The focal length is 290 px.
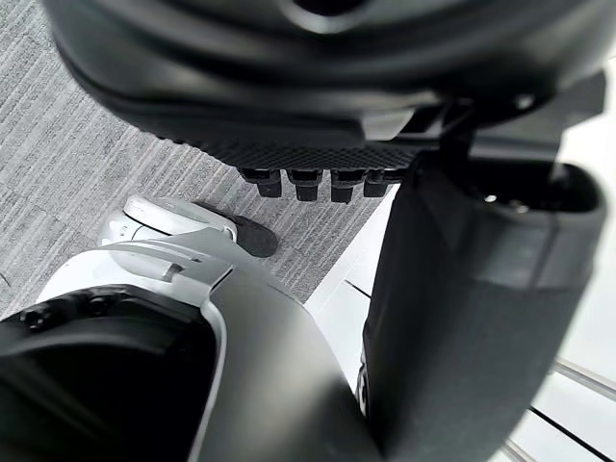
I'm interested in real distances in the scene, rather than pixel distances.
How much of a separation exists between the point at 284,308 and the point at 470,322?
0.08 meters

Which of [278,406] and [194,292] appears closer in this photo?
[278,406]

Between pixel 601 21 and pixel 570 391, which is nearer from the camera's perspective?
pixel 601 21

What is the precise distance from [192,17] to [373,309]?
0.07 meters

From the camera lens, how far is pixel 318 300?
2.057ft

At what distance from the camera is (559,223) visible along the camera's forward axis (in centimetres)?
4.3

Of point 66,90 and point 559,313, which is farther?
point 66,90

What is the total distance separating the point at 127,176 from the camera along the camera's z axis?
1.819 feet

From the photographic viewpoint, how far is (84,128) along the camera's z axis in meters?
0.53

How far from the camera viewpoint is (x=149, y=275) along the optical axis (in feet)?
0.39

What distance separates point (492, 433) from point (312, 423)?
4.1 centimetres

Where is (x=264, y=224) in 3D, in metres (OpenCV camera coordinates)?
(-0.124, -0.045, 0.624)

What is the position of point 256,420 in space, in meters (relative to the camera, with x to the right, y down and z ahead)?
(-0.014, 0.039, 0.064)

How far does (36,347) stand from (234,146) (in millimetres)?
75

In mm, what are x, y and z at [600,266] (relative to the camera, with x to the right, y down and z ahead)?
(230, 17, 237)

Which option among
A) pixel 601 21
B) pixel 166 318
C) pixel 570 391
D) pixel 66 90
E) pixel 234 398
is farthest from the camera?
pixel 66 90

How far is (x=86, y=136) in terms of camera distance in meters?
0.53

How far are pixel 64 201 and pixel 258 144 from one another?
2.179 ft

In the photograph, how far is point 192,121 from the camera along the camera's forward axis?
0.185 ft

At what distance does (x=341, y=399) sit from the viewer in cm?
8.3

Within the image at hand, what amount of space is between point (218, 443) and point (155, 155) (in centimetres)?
62.1

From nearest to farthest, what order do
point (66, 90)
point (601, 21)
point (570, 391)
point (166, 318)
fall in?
point (601, 21)
point (166, 318)
point (570, 391)
point (66, 90)

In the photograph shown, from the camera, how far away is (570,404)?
0.652ft
